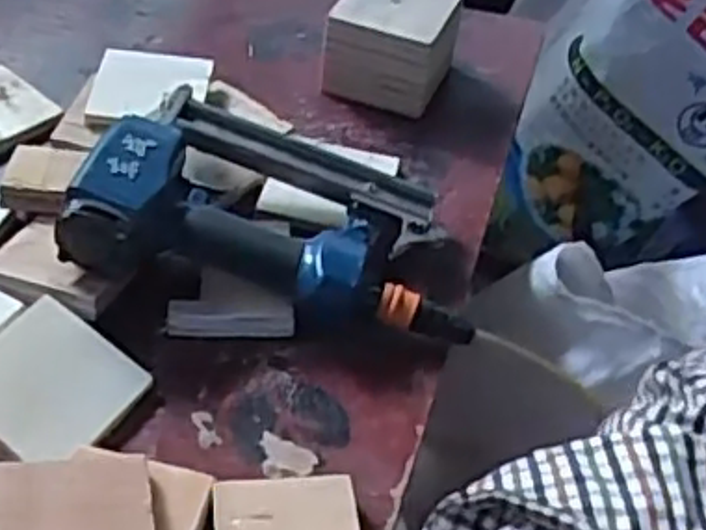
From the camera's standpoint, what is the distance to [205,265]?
25.78 inches

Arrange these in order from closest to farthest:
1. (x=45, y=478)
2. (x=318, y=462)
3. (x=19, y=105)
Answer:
(x=45, y=478)
(x=318, y=462)
(x=19, y=105)

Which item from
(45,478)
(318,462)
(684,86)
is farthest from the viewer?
(684,86)

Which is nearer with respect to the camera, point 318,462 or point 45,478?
point 45,478

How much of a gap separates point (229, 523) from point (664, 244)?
117.9cm

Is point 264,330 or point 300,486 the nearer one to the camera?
point 300,486

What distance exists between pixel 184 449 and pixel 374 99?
0.367m

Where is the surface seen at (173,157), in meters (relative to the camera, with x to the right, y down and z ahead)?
(-0.118, -0.071, 0.667)

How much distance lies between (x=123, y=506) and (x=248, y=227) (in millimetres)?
203

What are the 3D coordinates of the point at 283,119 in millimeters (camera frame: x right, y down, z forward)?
(-56, -116, 820)

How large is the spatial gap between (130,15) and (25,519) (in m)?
0.536

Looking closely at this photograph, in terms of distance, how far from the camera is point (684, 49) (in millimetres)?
1214

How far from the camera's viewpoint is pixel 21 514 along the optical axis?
51.4 centimetres

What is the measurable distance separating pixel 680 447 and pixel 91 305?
39.2cm

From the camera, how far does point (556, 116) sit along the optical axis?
1364 mm

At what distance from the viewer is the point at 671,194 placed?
1302 millimetres

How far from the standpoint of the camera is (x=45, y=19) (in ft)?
2.890

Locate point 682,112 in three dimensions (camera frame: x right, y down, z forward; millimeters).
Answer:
(392, -183, 1260)

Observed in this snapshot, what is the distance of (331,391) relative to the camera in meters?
0.640

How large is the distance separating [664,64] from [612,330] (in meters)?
0.620

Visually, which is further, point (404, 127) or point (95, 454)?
point (404, 127)

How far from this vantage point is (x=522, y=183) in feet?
4.613

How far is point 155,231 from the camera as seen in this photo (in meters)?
0.629
